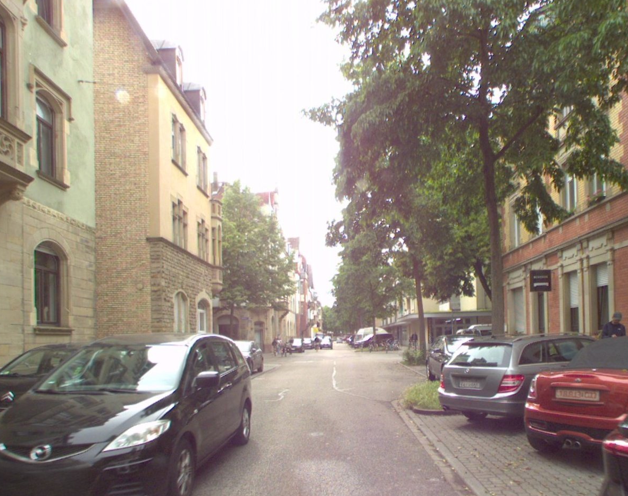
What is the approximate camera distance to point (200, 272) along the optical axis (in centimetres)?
2627

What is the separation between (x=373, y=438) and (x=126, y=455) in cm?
406

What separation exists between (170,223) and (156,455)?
61.4 feet

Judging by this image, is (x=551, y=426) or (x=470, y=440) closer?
(x=551, y=426)

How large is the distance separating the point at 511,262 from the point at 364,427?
17.9 meters

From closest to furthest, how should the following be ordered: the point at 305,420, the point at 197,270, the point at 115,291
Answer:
1. the point at 305,420
2. the point at 115,291
3. the point at 197,270

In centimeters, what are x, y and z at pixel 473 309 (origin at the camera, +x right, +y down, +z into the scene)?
(1472, 561, 4658)

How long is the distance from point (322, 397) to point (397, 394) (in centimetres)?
191

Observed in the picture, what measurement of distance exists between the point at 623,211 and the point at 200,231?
19.2m

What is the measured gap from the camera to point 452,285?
3524 cm

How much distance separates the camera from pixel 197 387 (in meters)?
5.36

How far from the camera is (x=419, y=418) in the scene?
28.6ft

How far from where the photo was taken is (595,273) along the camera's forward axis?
15830 millimetres

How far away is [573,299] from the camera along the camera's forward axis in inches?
685

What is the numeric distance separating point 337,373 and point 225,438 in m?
14.3

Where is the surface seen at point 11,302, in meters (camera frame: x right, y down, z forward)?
(-6.25, 1.17, 10.93)

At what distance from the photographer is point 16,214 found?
11.4 m

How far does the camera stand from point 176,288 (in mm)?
22323

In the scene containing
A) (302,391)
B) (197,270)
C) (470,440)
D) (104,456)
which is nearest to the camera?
(104,456)

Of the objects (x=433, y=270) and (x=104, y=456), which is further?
(x=433, y=270)

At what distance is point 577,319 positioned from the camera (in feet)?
57.3

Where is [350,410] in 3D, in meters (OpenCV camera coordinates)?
(0.74, 3.25, 10.08)

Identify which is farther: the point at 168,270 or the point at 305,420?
the point at 168,270
